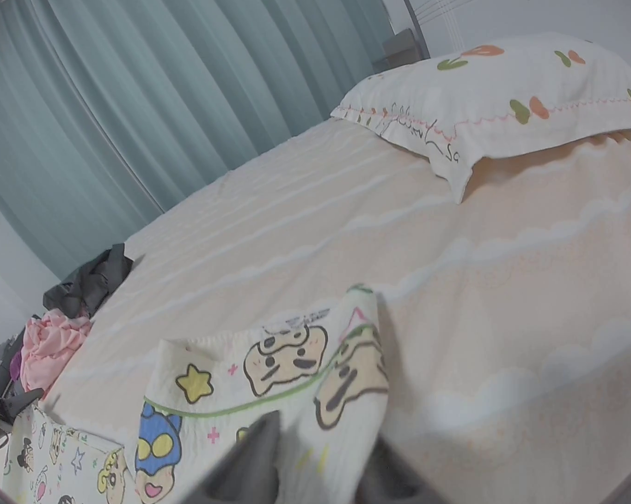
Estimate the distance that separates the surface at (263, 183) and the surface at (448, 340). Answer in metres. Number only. 0.464
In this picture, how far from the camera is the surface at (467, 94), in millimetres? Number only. 170
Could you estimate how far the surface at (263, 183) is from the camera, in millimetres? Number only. 487
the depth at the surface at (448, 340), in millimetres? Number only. 93
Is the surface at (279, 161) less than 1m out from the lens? Yes
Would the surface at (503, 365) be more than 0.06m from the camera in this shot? Yes
